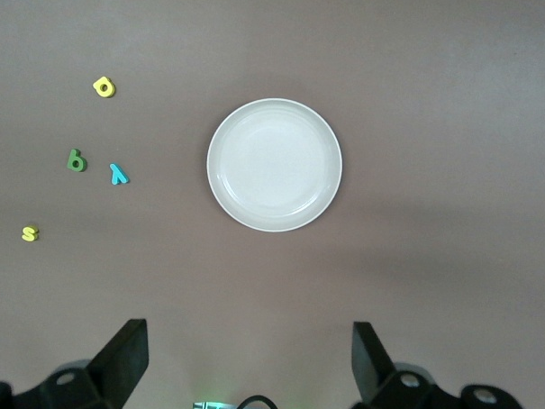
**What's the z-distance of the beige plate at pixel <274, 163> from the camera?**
53.0 cm

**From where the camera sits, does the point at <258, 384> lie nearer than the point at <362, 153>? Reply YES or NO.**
NO

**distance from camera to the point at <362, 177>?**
53.5 cm

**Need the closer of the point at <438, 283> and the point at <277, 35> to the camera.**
the point at <277, 35>

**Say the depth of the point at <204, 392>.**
65.7 cm

